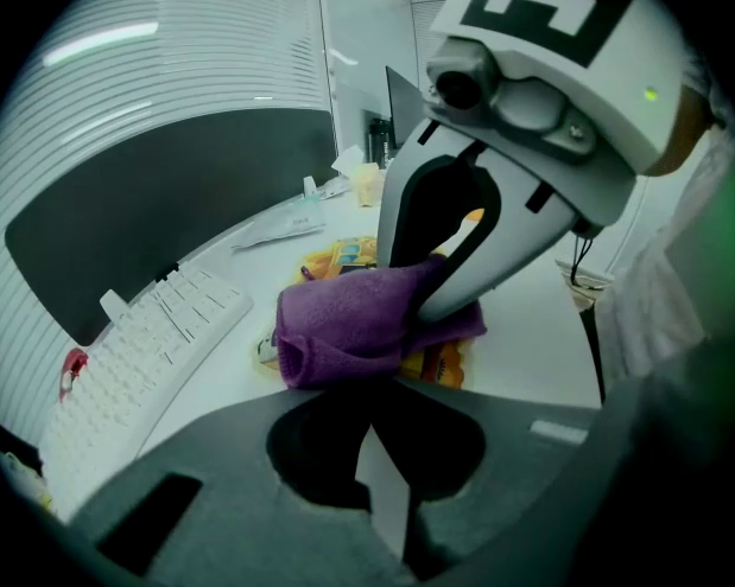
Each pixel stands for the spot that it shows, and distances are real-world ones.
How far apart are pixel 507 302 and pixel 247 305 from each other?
258 mm

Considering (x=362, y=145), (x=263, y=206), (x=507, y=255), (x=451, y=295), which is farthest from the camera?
(x=362, y=145)

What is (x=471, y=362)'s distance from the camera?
114mm

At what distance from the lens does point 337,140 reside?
490 mm

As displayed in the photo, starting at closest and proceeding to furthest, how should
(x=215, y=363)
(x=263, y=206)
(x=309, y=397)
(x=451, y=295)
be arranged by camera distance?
(x=309, y=397) < (x=451, y=295) < (x=215, y=363) < (x=263, y=206)

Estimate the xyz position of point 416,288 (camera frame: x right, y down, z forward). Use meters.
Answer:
(0.032, -0.003, 0.114)

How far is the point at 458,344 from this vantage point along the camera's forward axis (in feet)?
0.412

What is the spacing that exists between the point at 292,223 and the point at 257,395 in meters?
0.283

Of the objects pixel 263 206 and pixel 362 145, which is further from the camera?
pixel 362 145

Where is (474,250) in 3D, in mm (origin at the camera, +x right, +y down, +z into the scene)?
(62, -24, 92)

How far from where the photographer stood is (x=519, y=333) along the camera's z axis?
0.408 feet

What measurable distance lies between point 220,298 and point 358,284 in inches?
5.91

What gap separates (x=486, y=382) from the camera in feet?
0.337

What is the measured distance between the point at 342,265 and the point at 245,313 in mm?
119

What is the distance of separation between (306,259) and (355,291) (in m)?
0.158

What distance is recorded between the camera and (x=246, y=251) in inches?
10.18

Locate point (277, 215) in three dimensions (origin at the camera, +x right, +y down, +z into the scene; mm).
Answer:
(-192, -165, 337)

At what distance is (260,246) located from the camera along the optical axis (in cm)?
26.8

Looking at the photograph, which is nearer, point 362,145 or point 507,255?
point 507,255

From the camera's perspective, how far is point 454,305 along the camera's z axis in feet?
0.344

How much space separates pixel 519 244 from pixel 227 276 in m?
0.310

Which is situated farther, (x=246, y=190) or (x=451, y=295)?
(x=246, y=190)

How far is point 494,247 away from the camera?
84 millimetres
